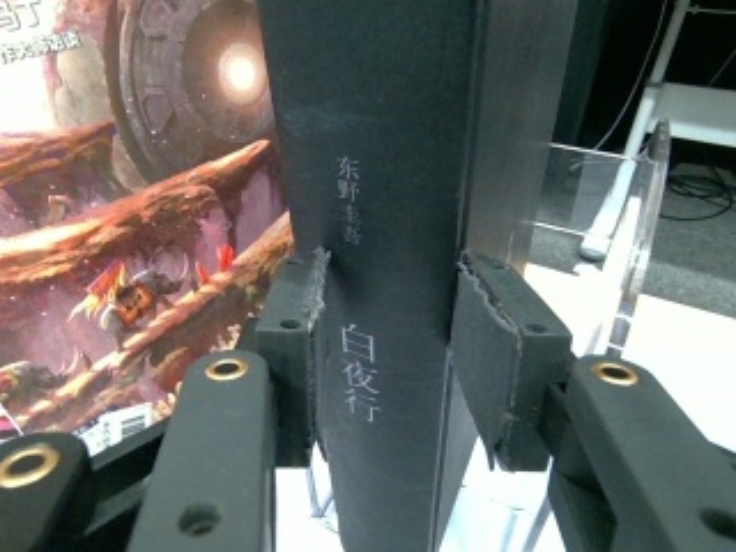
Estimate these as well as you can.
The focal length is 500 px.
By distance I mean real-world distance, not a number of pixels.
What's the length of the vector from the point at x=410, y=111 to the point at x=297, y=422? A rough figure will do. Around 6 centimeters.
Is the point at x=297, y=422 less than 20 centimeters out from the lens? Yes.
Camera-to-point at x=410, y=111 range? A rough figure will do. Around 9 centimeters.
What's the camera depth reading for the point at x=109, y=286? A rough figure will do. Around 17 centimeters.
